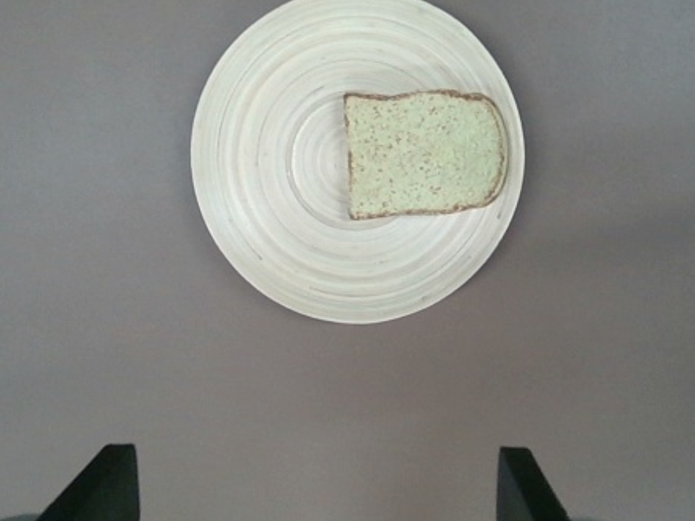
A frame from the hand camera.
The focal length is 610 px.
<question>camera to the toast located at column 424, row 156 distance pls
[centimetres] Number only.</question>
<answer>54.6</answer>
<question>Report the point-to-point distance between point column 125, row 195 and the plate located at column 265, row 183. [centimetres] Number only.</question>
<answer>14.8</answer>
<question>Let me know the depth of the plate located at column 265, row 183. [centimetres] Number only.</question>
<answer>58.7</answer>
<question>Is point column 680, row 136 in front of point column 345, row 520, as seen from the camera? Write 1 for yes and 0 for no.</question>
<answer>1</answer>
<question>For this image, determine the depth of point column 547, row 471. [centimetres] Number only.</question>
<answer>64.6</answer>
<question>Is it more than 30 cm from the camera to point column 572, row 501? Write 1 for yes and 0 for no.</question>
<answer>1</answer>
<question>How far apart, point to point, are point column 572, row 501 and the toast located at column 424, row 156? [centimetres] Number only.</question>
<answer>40.5</answer>
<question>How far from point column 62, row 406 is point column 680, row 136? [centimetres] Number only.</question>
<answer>69.1</answer>
